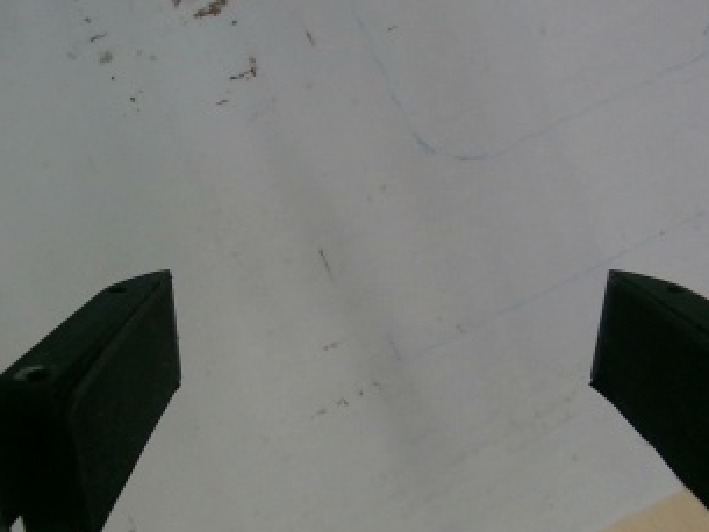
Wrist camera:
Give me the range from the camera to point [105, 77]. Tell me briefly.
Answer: The distance from the camera to point [105, 77] is 0.229 m.
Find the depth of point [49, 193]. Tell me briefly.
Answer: The camera is separated from point [49, 193] by 0.228 m.
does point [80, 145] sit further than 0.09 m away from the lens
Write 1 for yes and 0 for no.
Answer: 1
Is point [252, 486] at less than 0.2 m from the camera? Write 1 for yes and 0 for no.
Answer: 0
